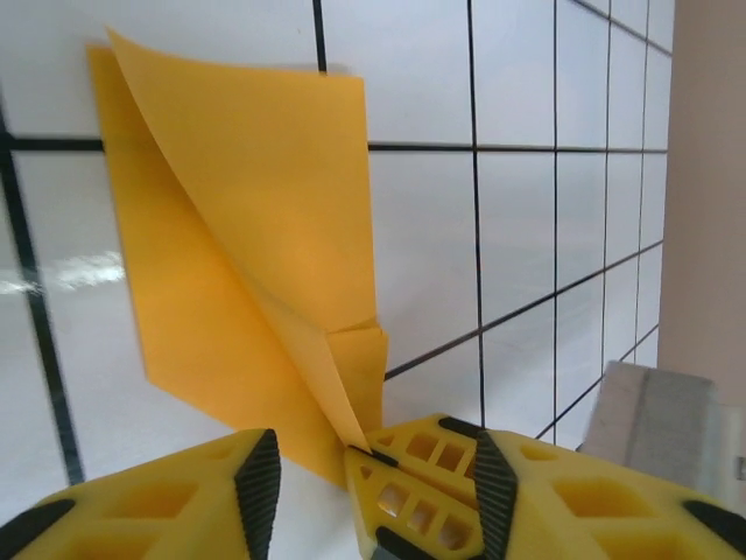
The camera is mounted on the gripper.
Measured sideways from the fingers, the position of the orange-yellow paper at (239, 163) is 44 millimetres to the left.
In the camera picture, the jaws need to travel toward the orange-yellow paper by going up.
The fingertips would draw even with the orange-yellow paper after a forward move of 81 millimetres.
